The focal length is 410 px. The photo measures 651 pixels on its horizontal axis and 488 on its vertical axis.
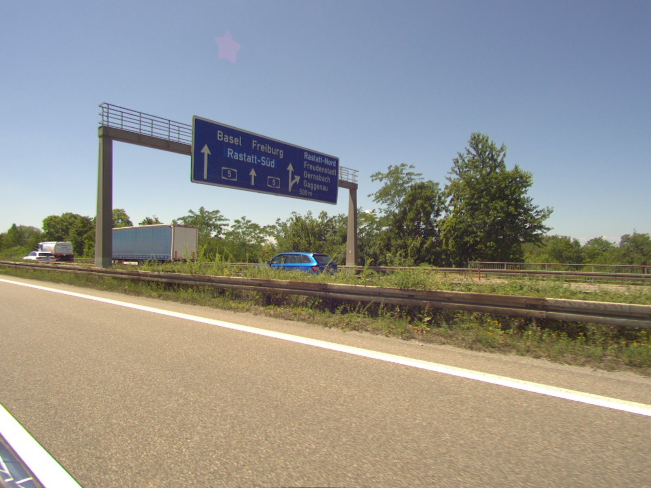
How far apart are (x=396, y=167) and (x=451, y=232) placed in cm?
817

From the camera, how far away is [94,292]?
13.6m

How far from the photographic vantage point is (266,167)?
1002 inches

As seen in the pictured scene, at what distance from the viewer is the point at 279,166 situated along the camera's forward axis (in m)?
26.3

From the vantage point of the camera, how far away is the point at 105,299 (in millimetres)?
11586

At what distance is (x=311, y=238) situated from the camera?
3656cm

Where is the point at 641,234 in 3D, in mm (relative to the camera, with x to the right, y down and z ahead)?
(58852, -1832, 77556)

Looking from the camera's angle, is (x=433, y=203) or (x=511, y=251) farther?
(x=433, y=203)

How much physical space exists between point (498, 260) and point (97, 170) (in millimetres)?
25538

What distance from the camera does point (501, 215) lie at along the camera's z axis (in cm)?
2665

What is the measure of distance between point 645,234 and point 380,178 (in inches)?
2743

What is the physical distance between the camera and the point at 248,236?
158 ft

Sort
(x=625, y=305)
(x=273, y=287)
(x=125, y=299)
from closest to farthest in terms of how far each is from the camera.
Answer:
(x=625, y=305), (x=273, y=287), (x=125, y=299)

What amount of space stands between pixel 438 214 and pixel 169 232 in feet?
76.7

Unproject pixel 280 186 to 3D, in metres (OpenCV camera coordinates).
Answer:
(-2.97, -3.62, 26.37)

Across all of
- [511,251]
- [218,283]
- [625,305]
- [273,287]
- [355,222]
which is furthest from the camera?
[355,222]

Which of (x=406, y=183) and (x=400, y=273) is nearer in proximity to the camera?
(x=400, y=273)

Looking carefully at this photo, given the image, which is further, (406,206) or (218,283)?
(406,206)

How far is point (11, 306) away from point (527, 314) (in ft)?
40.0

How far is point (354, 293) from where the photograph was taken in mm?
8033

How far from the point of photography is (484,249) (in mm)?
30189

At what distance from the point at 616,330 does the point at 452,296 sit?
221 centimetres

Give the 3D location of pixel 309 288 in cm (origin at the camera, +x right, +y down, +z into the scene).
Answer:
(-35, 93, 877)
